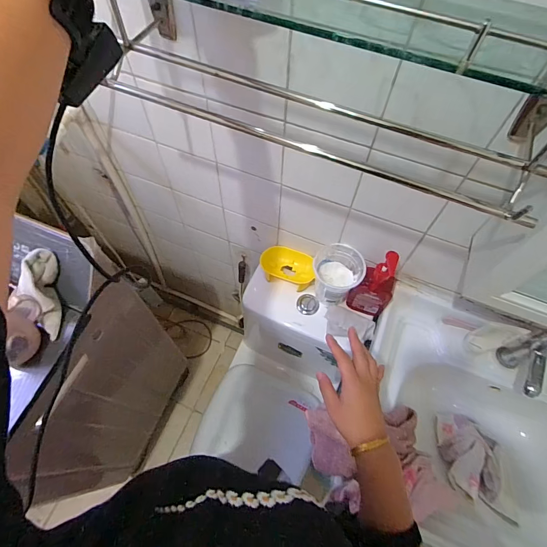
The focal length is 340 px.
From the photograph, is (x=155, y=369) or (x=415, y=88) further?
(x=155, y=369)

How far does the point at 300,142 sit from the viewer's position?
2.015ft

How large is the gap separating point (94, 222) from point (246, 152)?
0.87m

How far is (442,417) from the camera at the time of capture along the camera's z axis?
870mm

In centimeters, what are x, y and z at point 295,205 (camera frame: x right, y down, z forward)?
(5.0, -15.5, 77.6)

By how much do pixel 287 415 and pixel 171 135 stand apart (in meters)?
0.84

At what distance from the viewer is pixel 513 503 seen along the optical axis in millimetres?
753

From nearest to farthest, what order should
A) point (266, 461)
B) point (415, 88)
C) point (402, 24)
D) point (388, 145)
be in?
point (402, 24) → point (415, 88) → point (388, 145) → point (266, 461)

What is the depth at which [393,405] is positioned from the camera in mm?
794

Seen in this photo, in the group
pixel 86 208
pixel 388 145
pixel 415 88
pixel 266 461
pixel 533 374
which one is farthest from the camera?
pixel 86 208

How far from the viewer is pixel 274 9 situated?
17.38 inches

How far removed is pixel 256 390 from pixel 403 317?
19.81 inches

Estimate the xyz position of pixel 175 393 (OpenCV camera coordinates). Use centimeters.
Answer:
(-42.3, 51.8, 148.3)

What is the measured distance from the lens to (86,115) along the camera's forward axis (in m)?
0.81

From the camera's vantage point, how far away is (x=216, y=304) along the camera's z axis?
1.59 meters

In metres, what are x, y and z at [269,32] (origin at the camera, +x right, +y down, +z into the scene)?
(-0.005, -0.340, 0.485)

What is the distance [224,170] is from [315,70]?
0.33 metres

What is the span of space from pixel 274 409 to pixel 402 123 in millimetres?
868

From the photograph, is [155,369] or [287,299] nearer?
[287,299]

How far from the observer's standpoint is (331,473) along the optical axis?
68.8 centimetres

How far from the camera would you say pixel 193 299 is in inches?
65.38

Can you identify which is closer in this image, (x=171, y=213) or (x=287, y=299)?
(x=287, y=299)

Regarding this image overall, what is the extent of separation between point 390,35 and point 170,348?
4.057 feet
